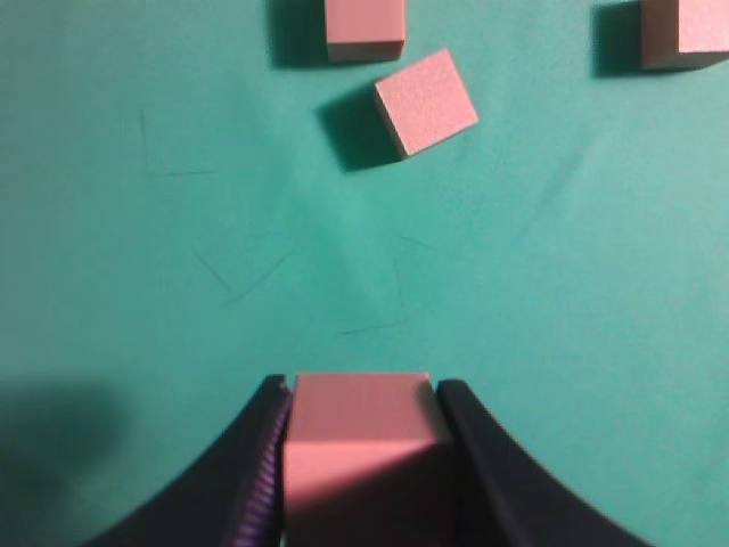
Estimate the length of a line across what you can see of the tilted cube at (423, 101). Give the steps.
Actual span ≈ 3.0 cm
Opposite edges: (407, 68), (443, 140)
Span in pixels = √((443 − 407)² + (140 − 68)²) = 80 px
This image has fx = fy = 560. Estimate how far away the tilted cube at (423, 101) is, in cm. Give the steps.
Distance = focal length × actual span ÷ span in pixels = 560 × 3.0 ÷ 80 = 21.0 cm
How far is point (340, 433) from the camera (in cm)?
9.7
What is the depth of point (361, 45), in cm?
21.2
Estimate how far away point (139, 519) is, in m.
0.07
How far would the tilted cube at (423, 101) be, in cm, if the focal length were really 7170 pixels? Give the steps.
Distance = focal length × actual span ÷ span in pixels = 7170 × 3.0 ÷ 80 = 268.9 cm
